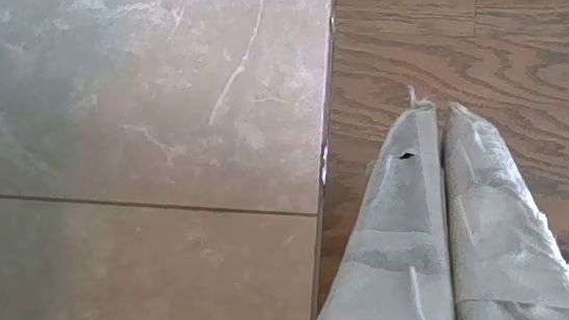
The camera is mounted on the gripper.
Can you tell how far the spot at (548, 46) is from the camera?
Answer:
22.8 inches
Give an estimate of the distance between the spot at (548, 46) and the spot at (121, 31).
Answer:
15.3 inches
For this image, determine the depth of the spot at (121, 31).
Answer:
24.8 inches
So how far is the spot at (505, 15) from the spot at (546, 19)?
Answer:
1.5 inches
